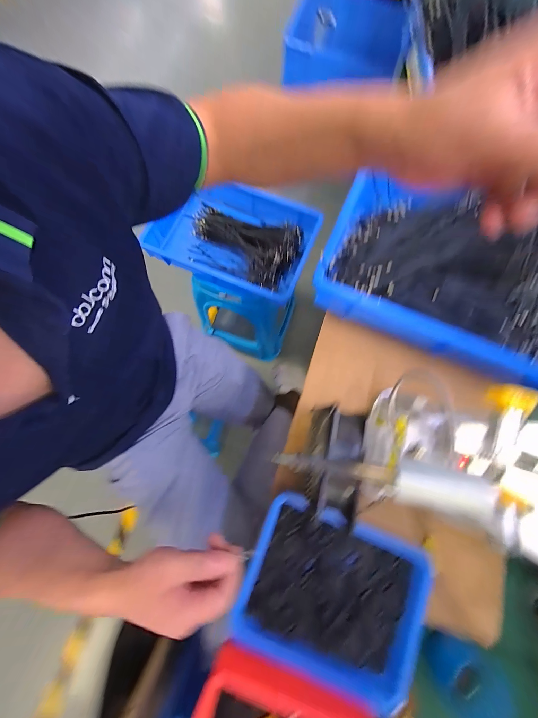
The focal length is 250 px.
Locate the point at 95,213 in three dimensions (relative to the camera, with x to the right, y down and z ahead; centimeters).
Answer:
(-14.9, -12.5, 21.9)

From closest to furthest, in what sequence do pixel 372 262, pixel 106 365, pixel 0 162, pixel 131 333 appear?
pixel 0 162, pixel 106 365, pixel 131 333, pixel 372 262

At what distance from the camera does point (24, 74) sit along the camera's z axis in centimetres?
17.1

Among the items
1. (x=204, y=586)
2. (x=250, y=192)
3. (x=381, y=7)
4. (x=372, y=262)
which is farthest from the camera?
(x=381, y=7)

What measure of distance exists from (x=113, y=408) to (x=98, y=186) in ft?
0.91

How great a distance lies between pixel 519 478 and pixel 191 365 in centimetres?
52.9

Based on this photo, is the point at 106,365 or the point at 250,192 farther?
the point at 250,192

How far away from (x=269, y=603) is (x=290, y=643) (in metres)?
0.04

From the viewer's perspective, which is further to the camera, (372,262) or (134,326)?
(372,262)

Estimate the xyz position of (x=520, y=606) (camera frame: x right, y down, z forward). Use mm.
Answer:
(331, 326, 334)

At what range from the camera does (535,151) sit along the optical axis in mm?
144

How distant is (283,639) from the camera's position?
304mm

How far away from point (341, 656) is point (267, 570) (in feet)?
0.40

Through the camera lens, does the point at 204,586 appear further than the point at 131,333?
No

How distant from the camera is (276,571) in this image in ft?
1.08

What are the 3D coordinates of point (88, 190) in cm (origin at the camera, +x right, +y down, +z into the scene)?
(-14.7, -13.7, 20.7)

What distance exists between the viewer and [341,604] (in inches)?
12.55

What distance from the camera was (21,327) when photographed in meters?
0.18

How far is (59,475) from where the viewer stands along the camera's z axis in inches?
18.98

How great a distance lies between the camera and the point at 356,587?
32.3cm

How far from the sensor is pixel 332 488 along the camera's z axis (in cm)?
27.0

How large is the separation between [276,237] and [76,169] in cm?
54.6

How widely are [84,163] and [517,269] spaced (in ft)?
1.77
